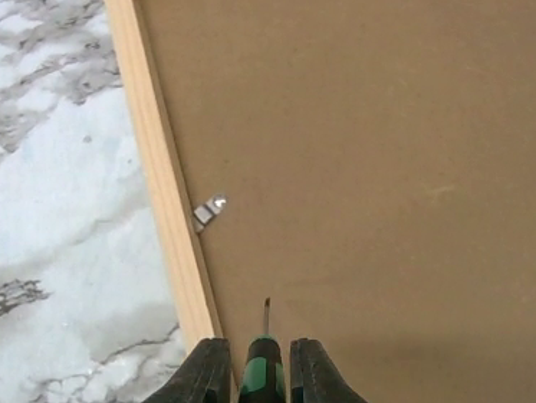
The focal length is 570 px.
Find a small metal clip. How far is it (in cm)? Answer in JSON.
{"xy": [211, 207], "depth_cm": 25.5}
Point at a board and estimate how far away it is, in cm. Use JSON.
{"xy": [466, 136], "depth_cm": 23.1}
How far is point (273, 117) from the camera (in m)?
0.252
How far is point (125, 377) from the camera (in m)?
0.268
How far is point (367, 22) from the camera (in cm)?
24.7
